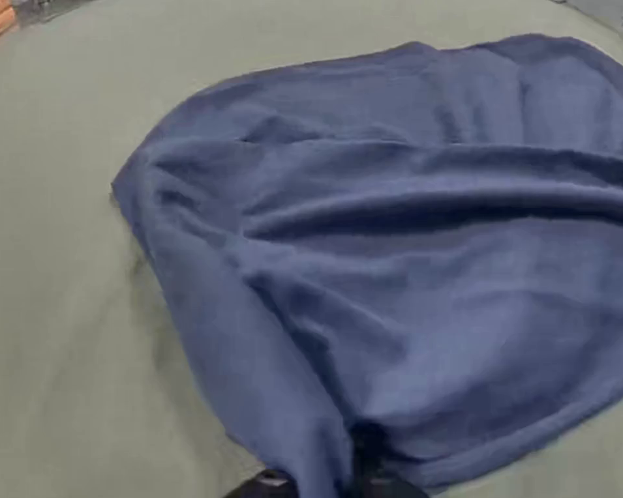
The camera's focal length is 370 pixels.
Operator: Tell me the distance between pixel column 547, row 118 and pixel column 355, row 135. Report lengths in mm.
Robot: 145 millimeters
Operator: Tell me the distance between pixel column 393, row 10 and pixel column 104, row 167. Report lengths in mm.
Robot: 424 millimeters
Operator: Tell me the distance between pixel column 124, row 133 and pixel column 423, row 337. Report lengths in mm.
Robot: 238 millimeters
Operator: Guess how far pixel column 104, row 167 is from the lens. Report lengths in mm.
Robot: 214 millimeters
Operator: Say which is nearer to the lens: pixel column 541, row 442 or pixel column 547, row 118.
Robot: pixel column 541, row 442
